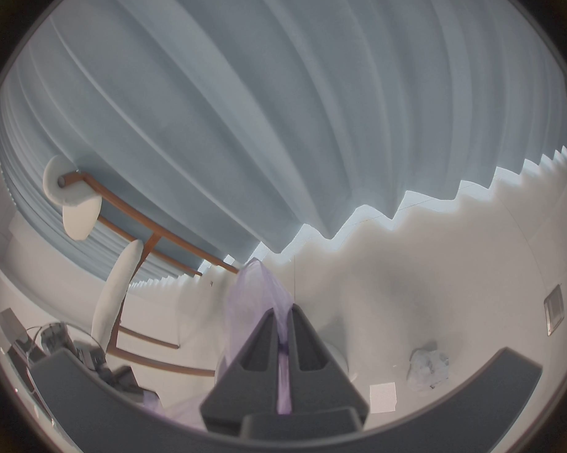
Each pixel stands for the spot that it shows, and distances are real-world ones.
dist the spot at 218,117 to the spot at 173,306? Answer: About 106.1 cm.
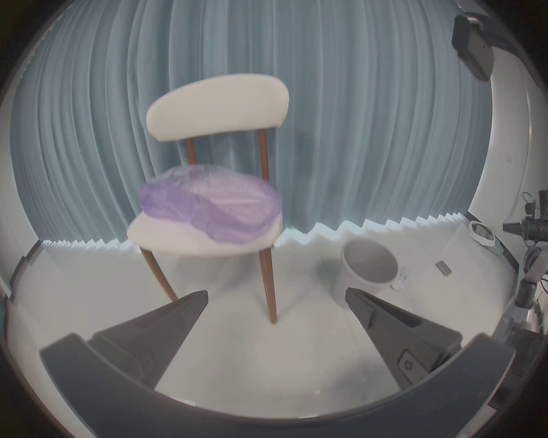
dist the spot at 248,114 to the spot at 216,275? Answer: About 71.8 cm.
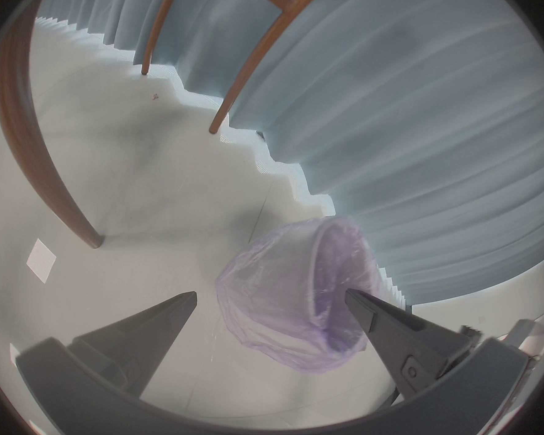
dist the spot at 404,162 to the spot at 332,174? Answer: About 25.8 cm.
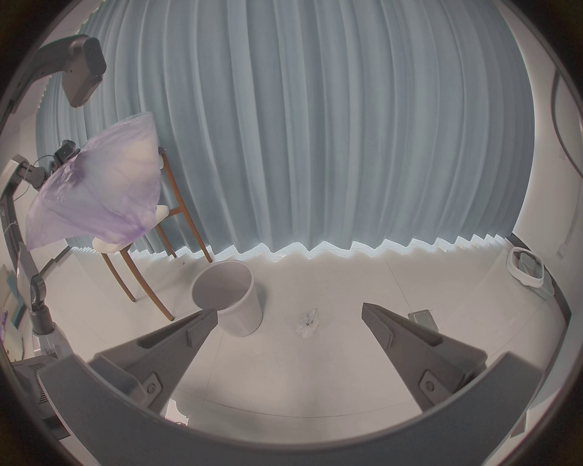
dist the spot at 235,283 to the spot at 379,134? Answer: About 87.6 cm.
